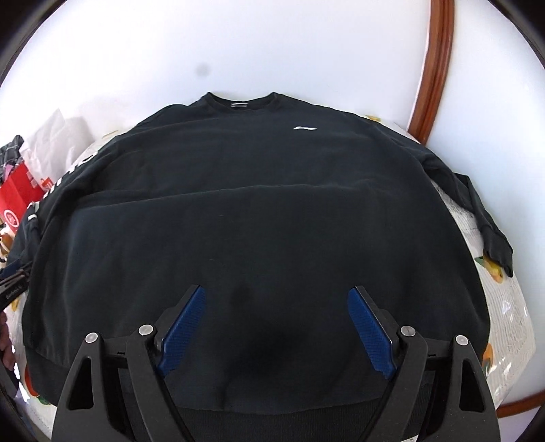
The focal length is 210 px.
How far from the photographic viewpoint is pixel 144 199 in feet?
0.721

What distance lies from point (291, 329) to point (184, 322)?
0.246 ft

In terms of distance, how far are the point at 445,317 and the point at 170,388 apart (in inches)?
8.71

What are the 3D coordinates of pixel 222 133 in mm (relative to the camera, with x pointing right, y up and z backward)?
(-95, 171, -328)

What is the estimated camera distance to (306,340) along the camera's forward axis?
0.126 meters

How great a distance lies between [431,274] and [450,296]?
0.101ft

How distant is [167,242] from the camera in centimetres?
16.6

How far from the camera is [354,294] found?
0.103 meters

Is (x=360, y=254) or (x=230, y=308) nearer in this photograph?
(x=230, y=308)

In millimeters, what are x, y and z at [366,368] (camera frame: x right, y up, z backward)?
(62, -95, -114)

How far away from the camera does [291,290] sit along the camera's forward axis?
146mm

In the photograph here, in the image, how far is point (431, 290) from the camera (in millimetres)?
145

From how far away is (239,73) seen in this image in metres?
0.388

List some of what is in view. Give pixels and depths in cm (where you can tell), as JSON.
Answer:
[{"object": "patterned cloth", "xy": [511, 313]}, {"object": "small white logo", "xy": [306, 128], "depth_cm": 35.1}, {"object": "black sweatshirt", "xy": [259, 210], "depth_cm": 18.3}]

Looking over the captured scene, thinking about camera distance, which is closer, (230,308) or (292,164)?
(230,308)

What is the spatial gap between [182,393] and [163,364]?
0.076 metres

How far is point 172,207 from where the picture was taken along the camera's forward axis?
0.604 ft

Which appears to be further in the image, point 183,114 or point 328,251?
point 183,114
